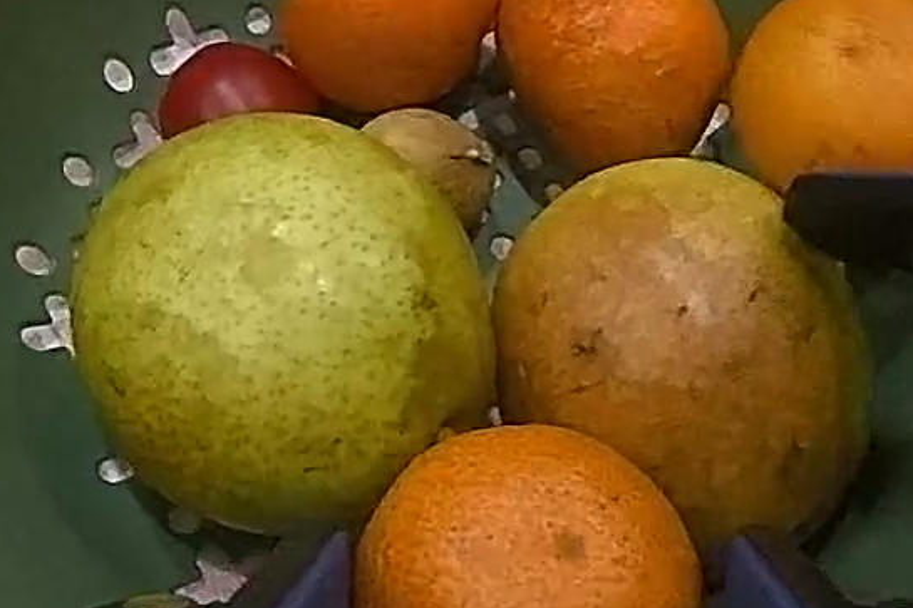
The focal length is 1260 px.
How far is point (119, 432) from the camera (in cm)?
17.4
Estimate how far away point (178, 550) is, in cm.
19.6
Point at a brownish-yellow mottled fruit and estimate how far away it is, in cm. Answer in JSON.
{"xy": [680, 349], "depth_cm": 17.9}
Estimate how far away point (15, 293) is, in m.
0.195
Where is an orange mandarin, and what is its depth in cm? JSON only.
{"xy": [526, 595], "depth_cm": 14.1}
